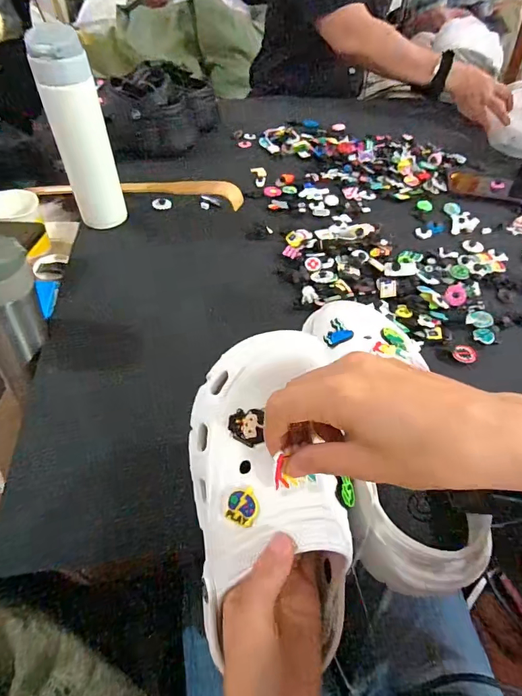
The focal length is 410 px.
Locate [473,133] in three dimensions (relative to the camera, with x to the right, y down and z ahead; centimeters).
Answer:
(44.4, -44.9, 85.8)

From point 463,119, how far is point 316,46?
1.513 ft

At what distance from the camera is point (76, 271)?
544 mm

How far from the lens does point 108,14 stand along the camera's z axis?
2026 millimetres

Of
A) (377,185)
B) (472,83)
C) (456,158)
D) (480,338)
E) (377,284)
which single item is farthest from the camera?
(472,83)

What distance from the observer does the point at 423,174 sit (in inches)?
28.92

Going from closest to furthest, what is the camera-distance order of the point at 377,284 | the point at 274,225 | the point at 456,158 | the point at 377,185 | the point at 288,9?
the point at 377,284, the point at 274,225, the point at 377,185, the point at 456,158, the point at 288,9

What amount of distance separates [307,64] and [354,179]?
2.005ft

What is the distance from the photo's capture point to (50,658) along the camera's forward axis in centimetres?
46.5

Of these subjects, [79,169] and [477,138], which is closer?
[79,169]

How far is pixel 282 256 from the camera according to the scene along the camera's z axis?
0.565 metres

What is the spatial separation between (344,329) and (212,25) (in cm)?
206.2

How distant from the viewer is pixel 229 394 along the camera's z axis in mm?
283

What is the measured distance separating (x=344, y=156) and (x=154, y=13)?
57.61 inches

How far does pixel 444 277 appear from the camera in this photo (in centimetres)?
55.6

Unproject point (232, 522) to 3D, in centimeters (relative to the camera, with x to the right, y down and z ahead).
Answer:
(-1.9, 11.3, 26.7)

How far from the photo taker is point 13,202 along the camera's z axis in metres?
0.571

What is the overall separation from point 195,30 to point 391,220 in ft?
5.928

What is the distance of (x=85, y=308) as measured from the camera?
20.39 inches

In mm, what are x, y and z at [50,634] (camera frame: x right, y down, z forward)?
(-241, 328, 470)

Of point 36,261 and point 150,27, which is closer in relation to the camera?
point 36,261

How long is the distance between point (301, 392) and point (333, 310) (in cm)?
18.5

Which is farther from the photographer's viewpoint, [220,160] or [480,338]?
[220,160]
